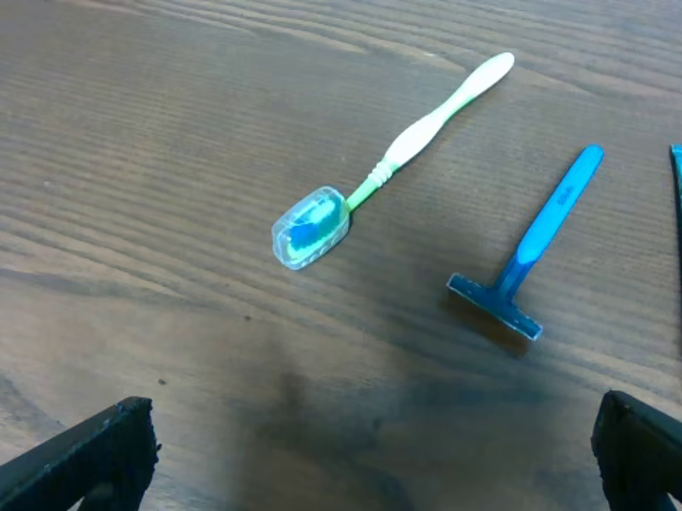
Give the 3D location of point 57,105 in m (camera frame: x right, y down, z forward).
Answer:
(-0.161, -0.085, 0.269)

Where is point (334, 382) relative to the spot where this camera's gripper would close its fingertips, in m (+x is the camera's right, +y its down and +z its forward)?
(-0.007, 0.017, 0.090)

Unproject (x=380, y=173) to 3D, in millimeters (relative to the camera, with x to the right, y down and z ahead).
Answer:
(20, -40, 228)

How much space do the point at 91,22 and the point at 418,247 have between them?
0.872 ft

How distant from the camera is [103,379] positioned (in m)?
0.190

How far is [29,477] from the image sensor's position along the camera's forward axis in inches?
2.55

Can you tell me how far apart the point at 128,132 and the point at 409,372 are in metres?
0.197

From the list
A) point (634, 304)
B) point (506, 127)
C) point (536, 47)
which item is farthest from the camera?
point (536, 47)

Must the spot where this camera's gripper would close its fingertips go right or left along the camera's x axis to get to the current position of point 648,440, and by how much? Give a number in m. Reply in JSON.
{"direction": "right", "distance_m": 0.048}

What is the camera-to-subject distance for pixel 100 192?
0.779 feet

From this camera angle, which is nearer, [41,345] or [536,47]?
[41,345]

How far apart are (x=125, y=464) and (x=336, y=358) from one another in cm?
11.0

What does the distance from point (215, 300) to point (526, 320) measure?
0.132 meters

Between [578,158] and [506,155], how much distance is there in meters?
0.035

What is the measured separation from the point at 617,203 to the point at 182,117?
234mm

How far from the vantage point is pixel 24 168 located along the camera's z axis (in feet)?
0.811

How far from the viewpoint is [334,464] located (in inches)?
6.69

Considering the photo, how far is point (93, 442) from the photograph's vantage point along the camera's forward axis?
0.253 ft

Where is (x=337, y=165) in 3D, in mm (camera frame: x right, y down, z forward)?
(-1, -47, 240)

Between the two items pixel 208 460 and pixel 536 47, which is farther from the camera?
pixel 536 47

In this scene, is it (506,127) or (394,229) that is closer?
(394,229)

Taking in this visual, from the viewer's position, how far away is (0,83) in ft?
0.921

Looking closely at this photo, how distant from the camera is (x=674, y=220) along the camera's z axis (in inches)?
8.46

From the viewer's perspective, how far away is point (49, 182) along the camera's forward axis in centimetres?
24.2

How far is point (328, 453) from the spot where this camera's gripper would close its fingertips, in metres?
0.087

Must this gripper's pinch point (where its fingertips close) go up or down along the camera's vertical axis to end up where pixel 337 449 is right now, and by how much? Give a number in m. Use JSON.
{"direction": "down", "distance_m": 0.039}

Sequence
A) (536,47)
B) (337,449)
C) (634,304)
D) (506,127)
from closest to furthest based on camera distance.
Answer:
1. (337,449)
2. (634,304)
3. (506,127)
4. (536,47)
